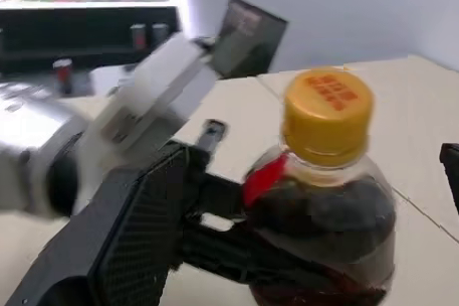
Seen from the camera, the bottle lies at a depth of 13.0 centimeters.
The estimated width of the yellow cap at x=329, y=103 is 2.4 centimeters.
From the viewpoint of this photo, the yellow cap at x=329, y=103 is 11.2 centimeters away.
